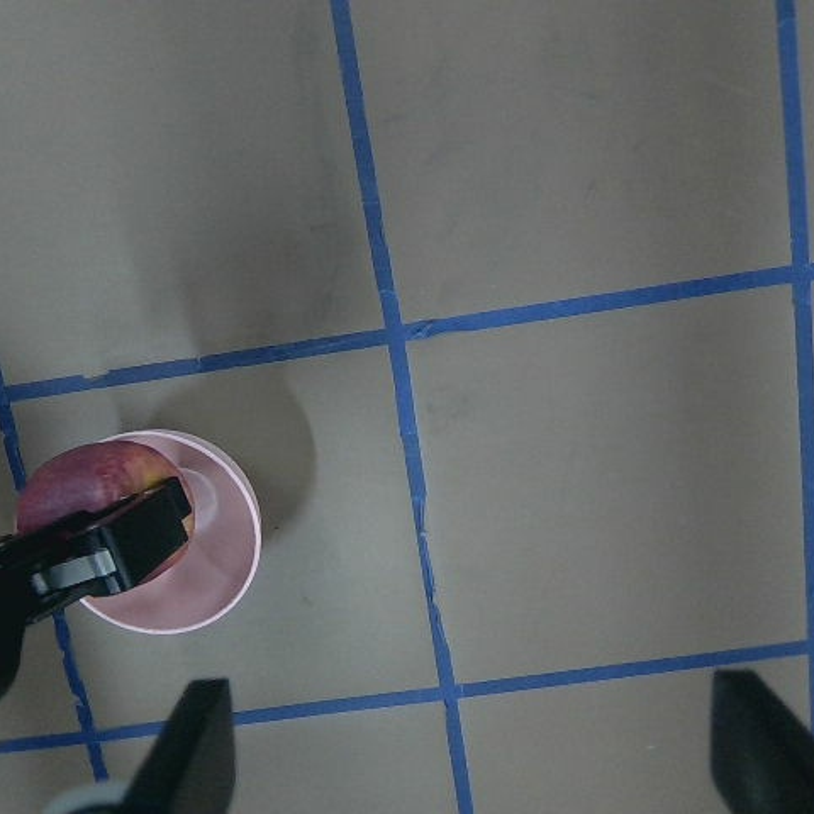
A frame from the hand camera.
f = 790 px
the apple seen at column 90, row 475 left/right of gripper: left
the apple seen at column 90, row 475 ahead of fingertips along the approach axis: 196 mm
